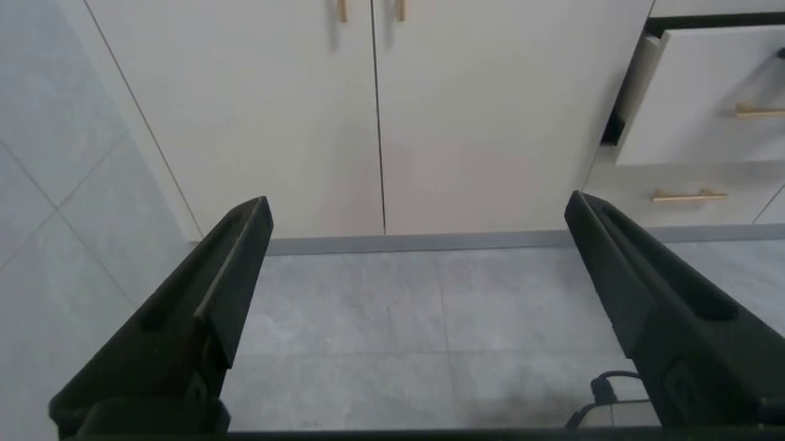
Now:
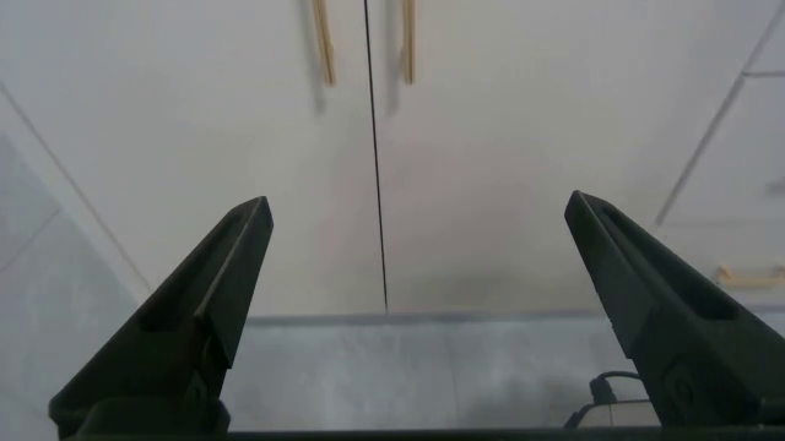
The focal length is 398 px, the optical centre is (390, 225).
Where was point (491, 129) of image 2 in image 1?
[461, 59]
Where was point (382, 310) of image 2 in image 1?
[380, 232]
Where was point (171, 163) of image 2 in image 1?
[219, 89]
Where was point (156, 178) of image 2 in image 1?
[206, 102]
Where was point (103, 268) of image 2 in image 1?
[156, 186]
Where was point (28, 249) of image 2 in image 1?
[110, 155]
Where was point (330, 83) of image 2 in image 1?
[341, 20]
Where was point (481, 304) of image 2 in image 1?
[463, 224]
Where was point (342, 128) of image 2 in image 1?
[350, 58]
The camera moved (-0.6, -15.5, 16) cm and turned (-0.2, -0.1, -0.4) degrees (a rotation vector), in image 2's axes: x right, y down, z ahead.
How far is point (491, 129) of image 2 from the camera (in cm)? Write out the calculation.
Match in image 1: (461, 59)
Lens distortion: small
With the camera's turn undone = (461, 59) rotated by (0.2, 0.1, 0.4) degrees = (463, 58)
Shift in y = 58 - 129 = -71 px
Pixels from centre = 58 - 225 = -167 px
Depth = (focal length × move down - pixels from centre × move ahead) / shift = (398 × (-15.5) - (-167) × 16) / (-71) = (-6169 - (-2672)) / (-71) = -3497 / (-71) = 49.3 cm
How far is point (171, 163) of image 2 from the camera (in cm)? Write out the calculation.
Match in image 1: (219, 89)
Lens distortion: small
With the camera's turn undone = (219, 89) rotated by (0.2, 0.1, 0.4) degrees = (221, 86)
Shift in y = 86 - 163 = -77 px
Pixels from centre = 86 - 225 = -139 px
Depth = (focal length × move down - pixels from centre × move ahead) / shift = (398 × (-15.5) - (-139) × 16) / (-77) = (-6169 - (-2224)) / (-77) = -3945 / (-77) = 51.2 cm
